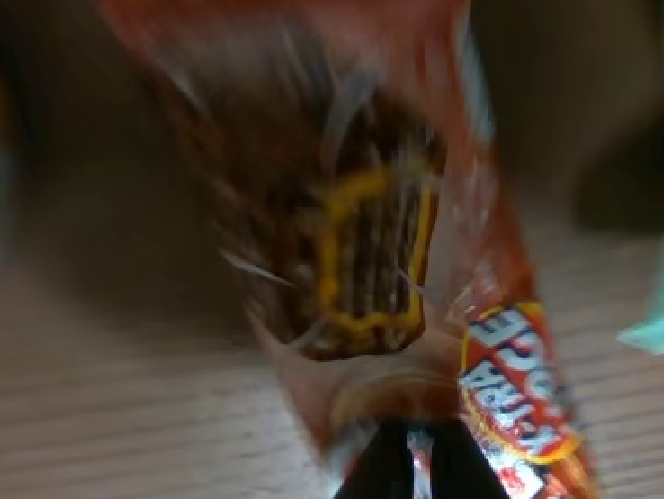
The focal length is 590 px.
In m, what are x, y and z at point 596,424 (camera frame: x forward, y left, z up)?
(0.110, -0.052, -0.035)

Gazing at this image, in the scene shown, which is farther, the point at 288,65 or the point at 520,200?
the point at 520,200

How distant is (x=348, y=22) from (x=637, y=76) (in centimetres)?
5.0

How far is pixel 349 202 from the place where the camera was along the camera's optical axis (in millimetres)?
77

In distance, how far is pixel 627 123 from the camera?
0.091 m

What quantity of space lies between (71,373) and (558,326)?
0.089 metres

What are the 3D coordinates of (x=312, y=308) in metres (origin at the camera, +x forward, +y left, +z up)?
(0.082, 0.002, -0.008)

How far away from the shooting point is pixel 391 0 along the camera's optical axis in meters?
0.072

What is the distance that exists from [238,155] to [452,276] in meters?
0.033

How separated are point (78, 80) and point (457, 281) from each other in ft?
0.215

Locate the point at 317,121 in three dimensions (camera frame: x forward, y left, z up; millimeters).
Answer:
(75, 2, 16)

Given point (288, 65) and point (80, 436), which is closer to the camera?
point (288, 65)

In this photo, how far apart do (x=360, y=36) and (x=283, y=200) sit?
2.3 centimetres

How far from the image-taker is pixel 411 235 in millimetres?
78

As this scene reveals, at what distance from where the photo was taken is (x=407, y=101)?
0.244 feet

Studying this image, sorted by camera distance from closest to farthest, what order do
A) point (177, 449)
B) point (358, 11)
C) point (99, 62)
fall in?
point (358, 11), point (99, 62), point (177, 449)

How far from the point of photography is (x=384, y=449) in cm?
8.1

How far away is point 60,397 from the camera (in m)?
0.114

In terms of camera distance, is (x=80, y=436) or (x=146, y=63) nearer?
(x=146, y=63)

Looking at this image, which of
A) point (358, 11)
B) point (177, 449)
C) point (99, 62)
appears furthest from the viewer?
point (177, 449)

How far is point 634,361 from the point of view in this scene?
105 millimetres

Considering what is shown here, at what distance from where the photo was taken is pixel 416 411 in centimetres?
8.4

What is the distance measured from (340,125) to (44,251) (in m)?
0.059
